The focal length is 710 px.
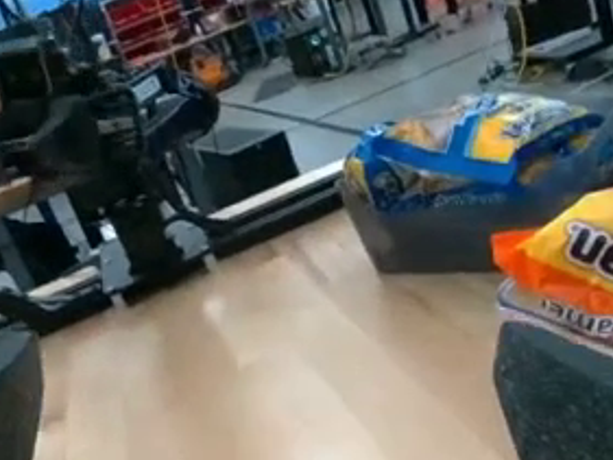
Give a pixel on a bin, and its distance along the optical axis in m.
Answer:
(433,232), 0.567 m

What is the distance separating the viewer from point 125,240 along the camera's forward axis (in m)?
0.754

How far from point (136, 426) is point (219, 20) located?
5.277 meters

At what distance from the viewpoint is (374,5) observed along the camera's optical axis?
18.242 ft

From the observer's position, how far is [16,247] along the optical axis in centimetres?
211.3

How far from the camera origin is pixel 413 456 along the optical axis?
0.384 m

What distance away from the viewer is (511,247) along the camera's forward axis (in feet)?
0.917

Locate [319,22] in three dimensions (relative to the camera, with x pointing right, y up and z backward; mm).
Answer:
(79, 1617, -5624)

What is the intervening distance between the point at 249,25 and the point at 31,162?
5.227 meters

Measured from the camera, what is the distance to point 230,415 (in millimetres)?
472

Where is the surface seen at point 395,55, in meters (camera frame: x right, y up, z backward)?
(0.669, 1.357, -5.688)

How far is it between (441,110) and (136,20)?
5122 mm

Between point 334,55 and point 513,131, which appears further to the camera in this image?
point 334,55

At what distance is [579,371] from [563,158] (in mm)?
462

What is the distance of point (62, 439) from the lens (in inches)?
19.77

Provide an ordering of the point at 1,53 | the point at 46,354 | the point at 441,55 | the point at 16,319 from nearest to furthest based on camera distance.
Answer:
the point at 1,53 < the point at 46,354 < the point at 16,319 < the point at 441,55

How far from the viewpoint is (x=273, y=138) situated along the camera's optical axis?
289.7 cm

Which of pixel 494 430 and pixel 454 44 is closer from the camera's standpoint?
pixel 494 430
